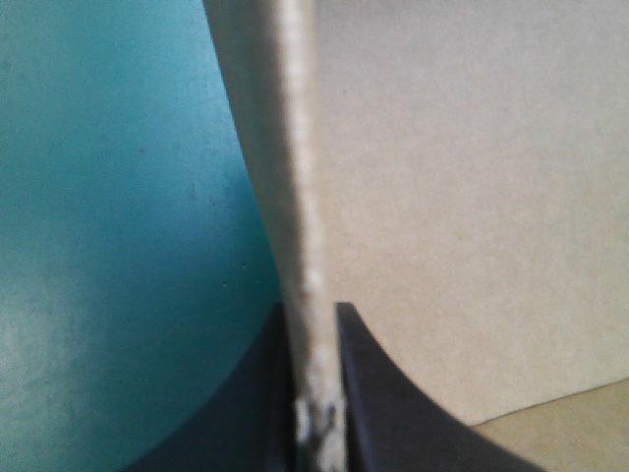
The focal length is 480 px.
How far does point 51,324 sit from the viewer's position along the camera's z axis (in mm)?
237

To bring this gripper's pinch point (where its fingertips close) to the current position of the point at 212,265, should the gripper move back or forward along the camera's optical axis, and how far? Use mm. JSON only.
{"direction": "forward", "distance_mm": 131}

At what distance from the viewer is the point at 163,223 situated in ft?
0.82

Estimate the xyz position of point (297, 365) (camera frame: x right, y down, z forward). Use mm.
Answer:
(-2, 28, 90)

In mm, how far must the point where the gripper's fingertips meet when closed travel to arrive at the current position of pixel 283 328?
22

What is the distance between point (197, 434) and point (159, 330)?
7.45 inches

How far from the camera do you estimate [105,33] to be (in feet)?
0.83

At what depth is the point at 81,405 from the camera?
0.24 metres

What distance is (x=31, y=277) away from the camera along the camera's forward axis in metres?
0.24

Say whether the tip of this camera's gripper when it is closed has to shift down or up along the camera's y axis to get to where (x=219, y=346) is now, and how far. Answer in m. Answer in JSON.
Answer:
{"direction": "down", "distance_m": 0.037}

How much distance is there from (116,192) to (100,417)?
11.0cm

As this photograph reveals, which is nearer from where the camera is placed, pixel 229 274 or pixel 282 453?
pixel 282 453

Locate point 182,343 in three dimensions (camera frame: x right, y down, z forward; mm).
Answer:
(-65, 67, 246)

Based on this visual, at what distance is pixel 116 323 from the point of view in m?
0.24

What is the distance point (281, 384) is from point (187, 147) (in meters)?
0.19

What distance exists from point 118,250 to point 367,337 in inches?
7.18

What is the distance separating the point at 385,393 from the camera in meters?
0.08

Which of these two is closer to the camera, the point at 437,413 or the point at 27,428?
the point at 437,413

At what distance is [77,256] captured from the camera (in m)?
0.24

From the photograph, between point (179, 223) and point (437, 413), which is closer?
point (437, 413)

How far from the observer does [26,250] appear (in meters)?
0.24

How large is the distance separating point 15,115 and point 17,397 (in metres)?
0.14

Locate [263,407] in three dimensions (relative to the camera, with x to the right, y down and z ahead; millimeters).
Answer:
(-7, 30, 74)

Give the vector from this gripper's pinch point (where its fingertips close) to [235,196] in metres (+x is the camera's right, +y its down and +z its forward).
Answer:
(-0.041, -0.040, 0.136)

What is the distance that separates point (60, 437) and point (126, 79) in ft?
0.59
